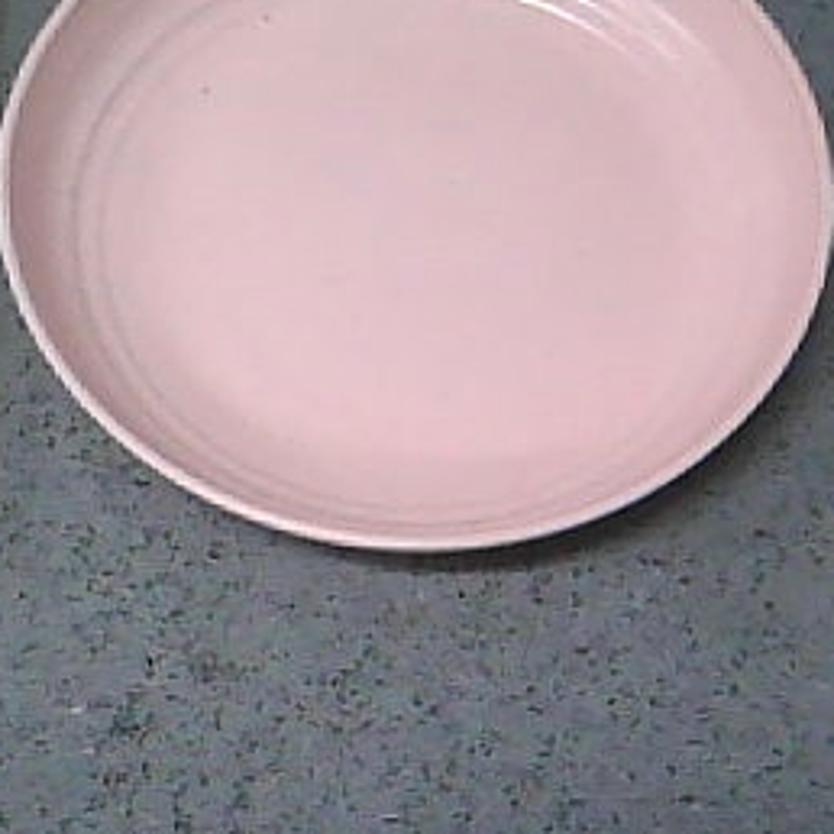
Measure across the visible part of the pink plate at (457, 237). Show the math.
Physical span ~ 19.4 cm
Opposite edges: (1, 237), (829, 237)
Span in pixels = 829 - 1 = 828 px
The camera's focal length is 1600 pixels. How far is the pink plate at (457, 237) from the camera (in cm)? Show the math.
Depth = focal length * physical span / span in pixels = 1600 * 19.4 / 828 = 37.5 cm
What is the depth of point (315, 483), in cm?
36.9
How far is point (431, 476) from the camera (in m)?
0.374
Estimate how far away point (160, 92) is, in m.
0.410
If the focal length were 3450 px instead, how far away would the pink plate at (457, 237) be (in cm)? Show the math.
Depth = focal length * physical span / span in pixels = 3450 * 19.4 / 828 = 80.8 cm
